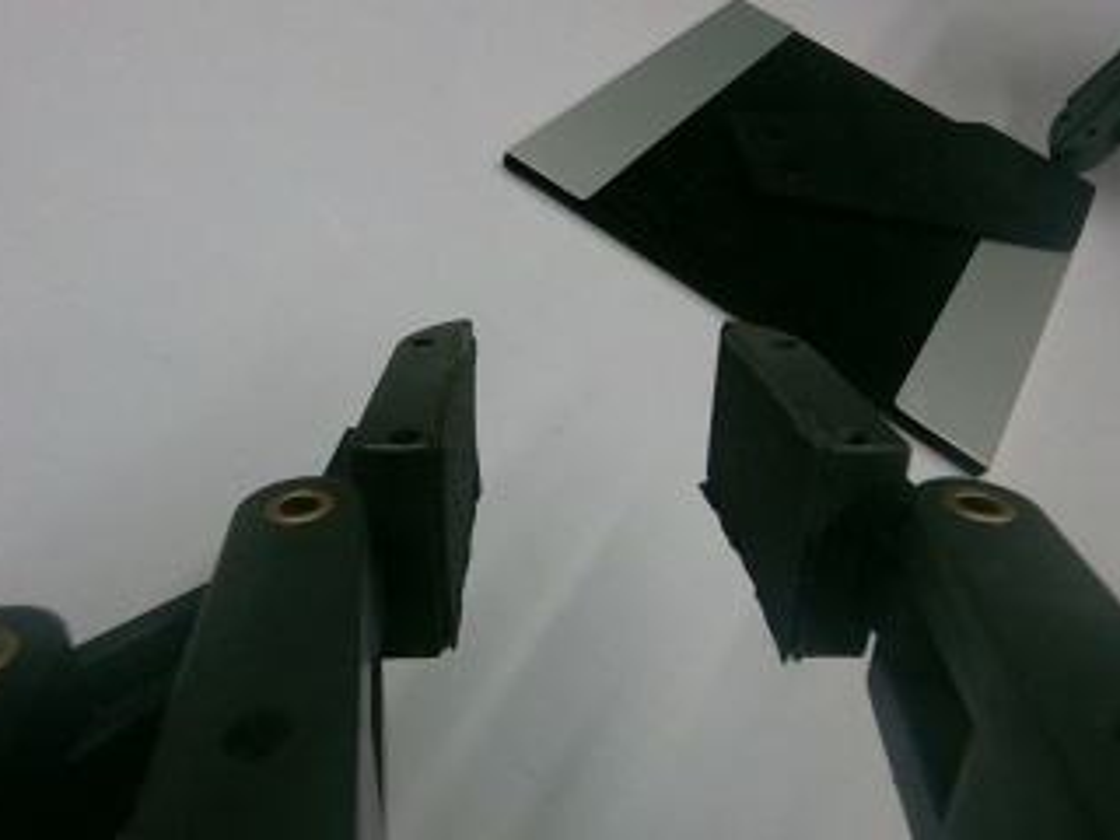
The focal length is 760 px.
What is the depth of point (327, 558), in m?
0.069
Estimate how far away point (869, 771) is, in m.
0.150
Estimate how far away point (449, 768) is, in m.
0.134
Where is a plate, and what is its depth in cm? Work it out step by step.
Position in the image: (649, 106)
Edge pixels: (633, 70), (1041, 335)
Size in the image = sqrt((1041 - 633)^2 + (335 - 70)^2) = 487 px
Actual size: about 16.6 cm
Depth = focal length * actual size / size in the image = 760 * 16.6 / 487 = 25.9 cm
